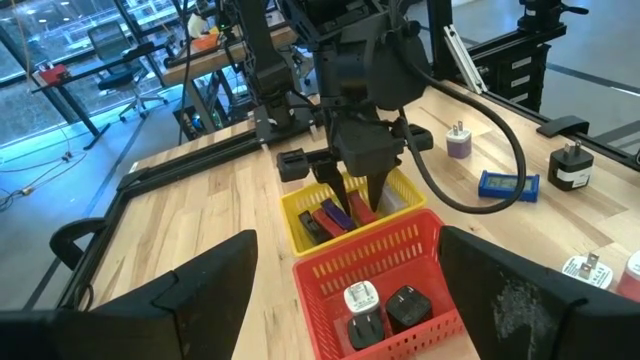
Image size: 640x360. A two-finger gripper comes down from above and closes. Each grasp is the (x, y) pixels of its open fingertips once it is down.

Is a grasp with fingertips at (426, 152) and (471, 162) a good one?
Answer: No

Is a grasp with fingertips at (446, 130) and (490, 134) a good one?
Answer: No

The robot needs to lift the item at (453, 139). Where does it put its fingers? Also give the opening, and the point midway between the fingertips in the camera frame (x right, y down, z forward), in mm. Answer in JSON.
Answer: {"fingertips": [[440, 146], [479, 142]], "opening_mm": 53, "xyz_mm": [201, -57, 474]}

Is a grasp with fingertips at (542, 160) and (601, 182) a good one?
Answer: Yes

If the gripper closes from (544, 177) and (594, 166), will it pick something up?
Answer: Yes

